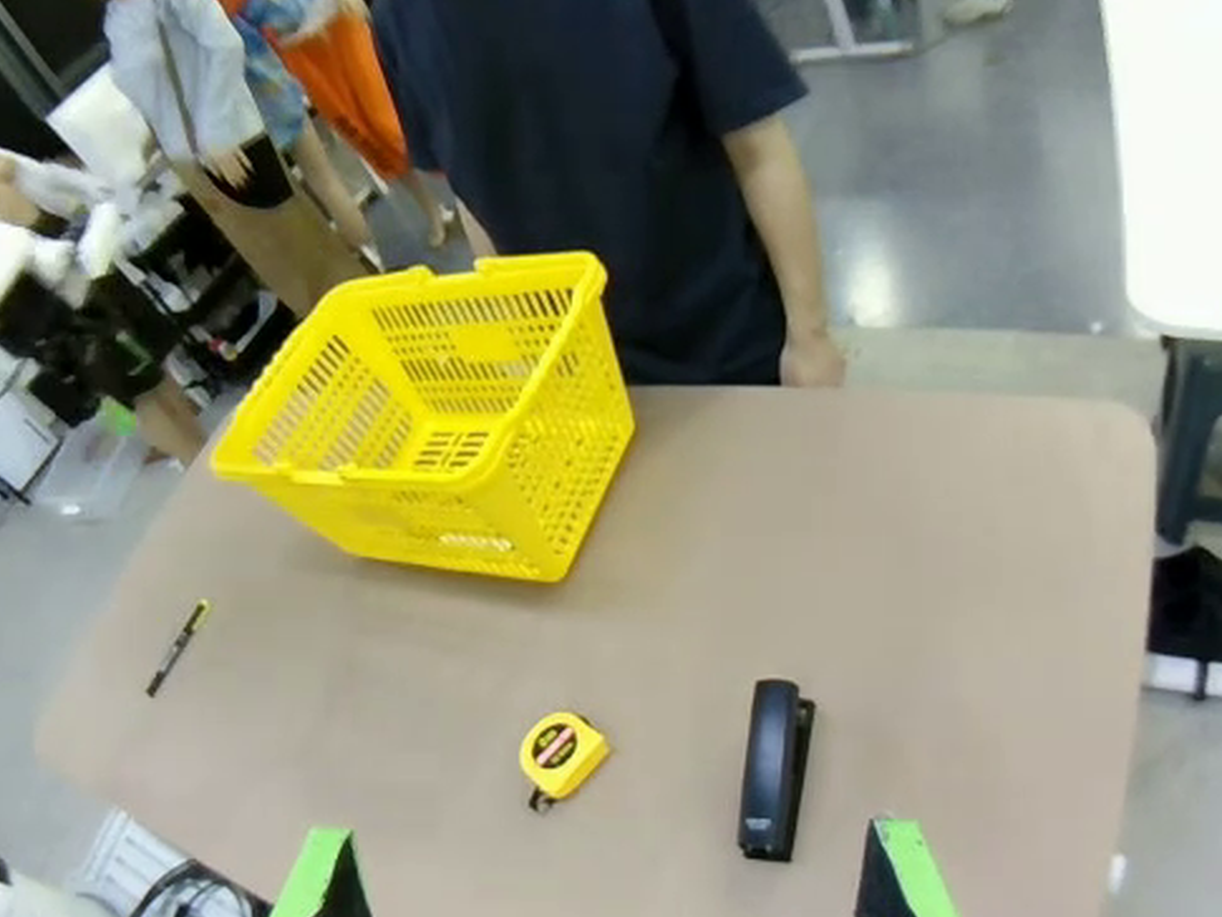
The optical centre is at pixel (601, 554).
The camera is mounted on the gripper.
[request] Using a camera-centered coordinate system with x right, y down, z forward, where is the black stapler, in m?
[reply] (0.119, 0.103, 0.585)
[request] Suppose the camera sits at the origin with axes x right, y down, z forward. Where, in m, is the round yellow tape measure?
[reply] (-0.028, 0.141, 0.676)
